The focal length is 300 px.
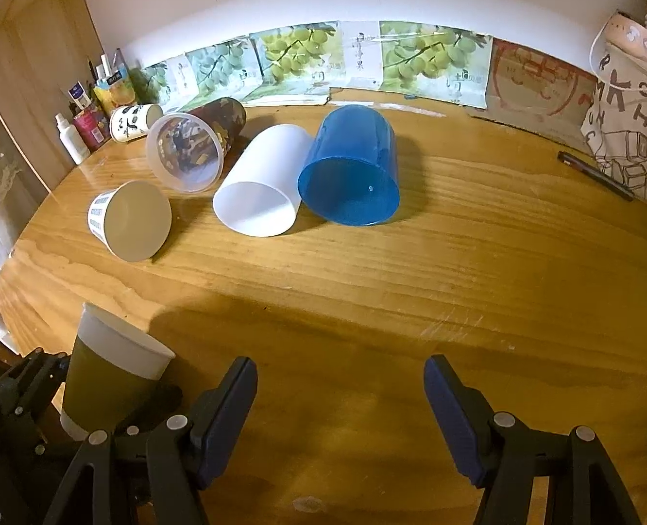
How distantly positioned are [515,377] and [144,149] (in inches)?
21.38

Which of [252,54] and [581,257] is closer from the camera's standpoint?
[581,257]

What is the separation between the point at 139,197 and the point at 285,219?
134 mm

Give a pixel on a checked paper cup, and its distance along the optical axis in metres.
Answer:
(130, 221), 0.216 metres

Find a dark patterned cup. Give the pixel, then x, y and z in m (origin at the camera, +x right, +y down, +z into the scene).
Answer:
(220,117), at (-0.106, -0.148, 0.268)

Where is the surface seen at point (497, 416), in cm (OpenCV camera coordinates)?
(5.0, 4.4, 6.7)

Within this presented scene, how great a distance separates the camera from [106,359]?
0.411 feet

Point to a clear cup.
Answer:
[186,153]

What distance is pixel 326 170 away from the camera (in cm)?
21.3

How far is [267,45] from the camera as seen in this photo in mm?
392

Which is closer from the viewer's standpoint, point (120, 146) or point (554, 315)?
point (554, 315)

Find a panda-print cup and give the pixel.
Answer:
(132, 122)

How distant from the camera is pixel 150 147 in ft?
0.832

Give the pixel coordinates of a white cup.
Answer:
(259,187)

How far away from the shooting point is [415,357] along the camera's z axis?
0.164m

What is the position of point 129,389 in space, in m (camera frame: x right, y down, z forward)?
(-0.110, 0.069, 0.132)

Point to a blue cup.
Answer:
(349, 167)

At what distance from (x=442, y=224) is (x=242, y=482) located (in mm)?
225

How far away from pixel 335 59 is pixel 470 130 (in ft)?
0.785

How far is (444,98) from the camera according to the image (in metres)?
0.342

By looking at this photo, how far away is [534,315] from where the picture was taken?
0.536 ft

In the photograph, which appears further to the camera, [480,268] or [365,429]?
[480,268]

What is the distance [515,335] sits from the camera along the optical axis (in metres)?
0.159
